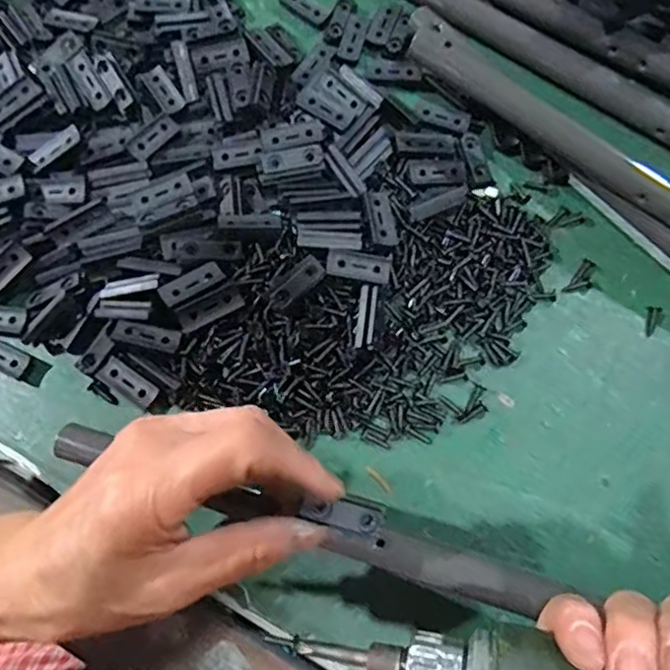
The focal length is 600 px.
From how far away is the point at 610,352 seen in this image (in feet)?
1.076

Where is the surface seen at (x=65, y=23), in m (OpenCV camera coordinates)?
(-0.173, -0.200, 0.386)

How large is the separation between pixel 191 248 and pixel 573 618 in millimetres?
246

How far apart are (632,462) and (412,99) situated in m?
0.247

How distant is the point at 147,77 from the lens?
0.372m

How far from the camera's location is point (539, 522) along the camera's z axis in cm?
30.0

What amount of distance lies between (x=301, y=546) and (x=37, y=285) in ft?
0.719

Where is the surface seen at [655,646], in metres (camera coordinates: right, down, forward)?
(0.102, 0.099, 0.192)

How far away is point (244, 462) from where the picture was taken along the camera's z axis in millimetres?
202

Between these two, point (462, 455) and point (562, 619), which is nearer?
point (562, 619)

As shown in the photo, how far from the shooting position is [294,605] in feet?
0.955

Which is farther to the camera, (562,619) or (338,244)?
(338,244)

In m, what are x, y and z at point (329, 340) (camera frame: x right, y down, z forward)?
(-0.003, 0.003, 0.326)

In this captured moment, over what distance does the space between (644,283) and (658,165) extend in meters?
0.078

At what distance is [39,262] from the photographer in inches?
13.24

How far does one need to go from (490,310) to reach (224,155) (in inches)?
7.07

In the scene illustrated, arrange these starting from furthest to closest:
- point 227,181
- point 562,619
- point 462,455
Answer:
point 227,181
point 462,455
point 562,619

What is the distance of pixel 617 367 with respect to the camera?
1.068ft

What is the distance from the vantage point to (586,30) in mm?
372

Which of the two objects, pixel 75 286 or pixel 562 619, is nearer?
pixel 562 619

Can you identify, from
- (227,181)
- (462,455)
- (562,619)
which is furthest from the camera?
(227,181)

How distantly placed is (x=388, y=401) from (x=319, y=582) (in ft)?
0.314

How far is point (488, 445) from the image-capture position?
31.3 centimetres
